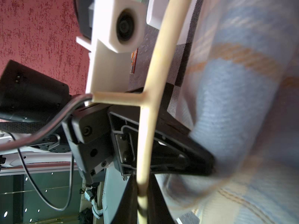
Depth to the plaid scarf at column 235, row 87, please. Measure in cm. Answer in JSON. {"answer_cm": 5.7}
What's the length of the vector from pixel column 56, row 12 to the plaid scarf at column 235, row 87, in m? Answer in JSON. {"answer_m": 0.770}
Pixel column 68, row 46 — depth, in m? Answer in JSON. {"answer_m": 0.575}
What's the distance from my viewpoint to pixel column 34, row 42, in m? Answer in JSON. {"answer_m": 0.517}
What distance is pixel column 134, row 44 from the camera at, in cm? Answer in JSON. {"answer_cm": 9.6}
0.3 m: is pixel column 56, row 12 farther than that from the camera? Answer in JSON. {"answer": true}
